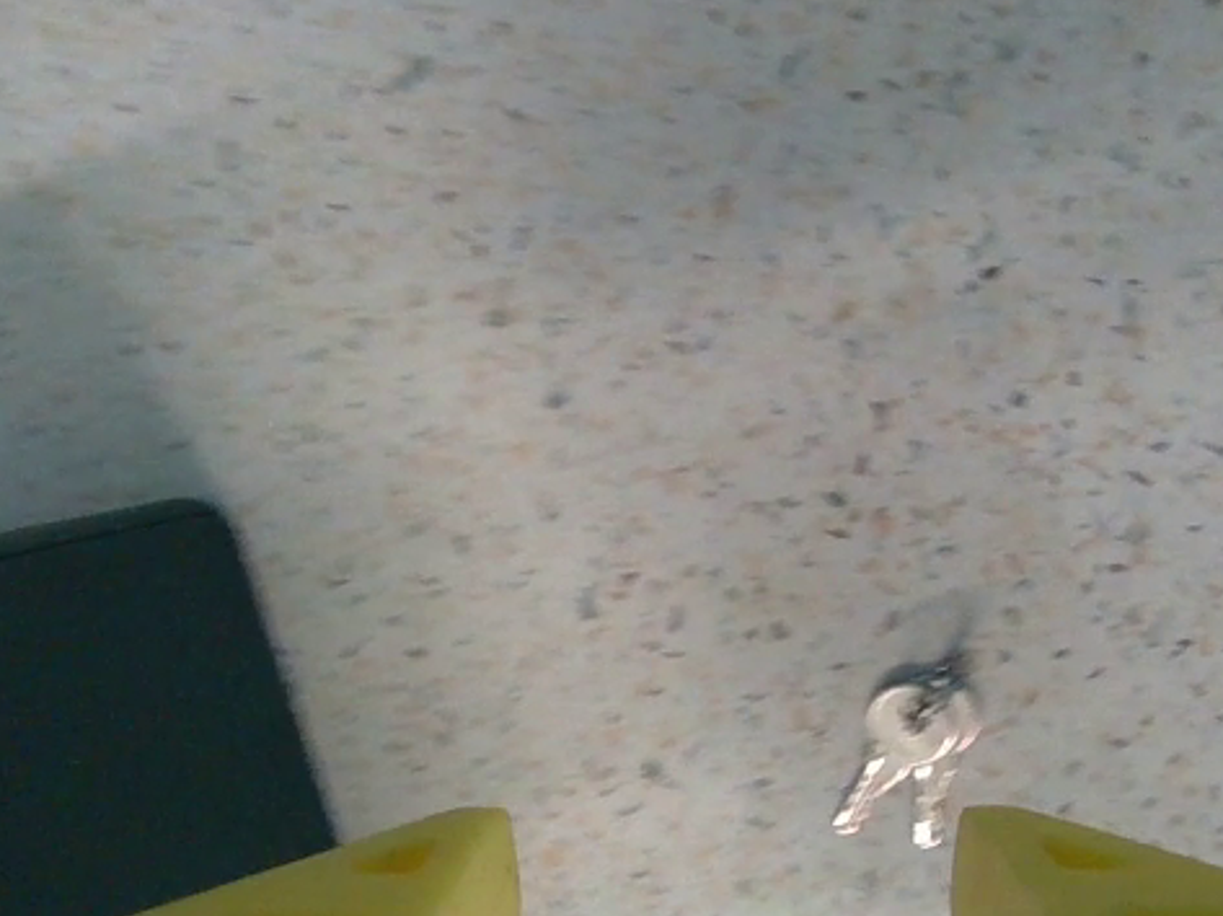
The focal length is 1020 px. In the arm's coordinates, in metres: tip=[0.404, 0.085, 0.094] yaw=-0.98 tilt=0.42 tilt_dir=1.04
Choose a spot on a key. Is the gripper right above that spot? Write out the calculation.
Key: pixel (914, 756)
Where the gripper would land: (821, 647)
Offset right in the image ≈ 0.015 m
Offset up in the image ≈ -0.019 m
Image right, in the arm's axes = (cos(yaw), sin(yaw)) = (cos(-0.98), sin(-0.98)) = (0.557, -0.830)
Image up, in the arm's axes = (-sin(yaw), cos(yaw)) = (0.830, 0.557)
Move = offset right × image right + offset up × image up = 0.015 × (0.557, -0.830) + (-0.019) × (0.830, 0.557) = (-0.007, -0.023) m
New position = tip + move = (0.404, 0.085) + (-0.007, -0.023) = (0.397, 0.062) m
Distance to move = √((-0.007)² + (-0.023)²) = 0.024 m
Lined up (within 0.02 m)? 0.024 ≥ 0.02, so no
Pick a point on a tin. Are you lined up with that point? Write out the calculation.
Tin: pixel (65, 705)
Where the gripper would land: (821, 647)
Offset right in the image ≈ -0.104 m
Offset up in the image ≈ -0.001 m
Image right, in the arm's axes = (cos(yaw), sin(yaw)) = (cos(-0.98), sin(-0.98)) = (0.557, -0.830)
Image up, in the arm's axes = (-sin(yaw), cos(yaw)) = (0.830, 0.557)
Move = offset right × image right + offset up × image up = -0.104 × (0.557, -0.830) + (-0.001) × (0.830, 0.557) = (-0.059, 0.086) m
New position = tip + move = (0.404, 0.085) + (-0.059, 0.086) = (0.345, 0.171) m
Distance to move = √((-0.059)² + 0.086²) = 0.104 m
Lined up (within 0.02 m)? 0.104 ≥ 0.02, so no
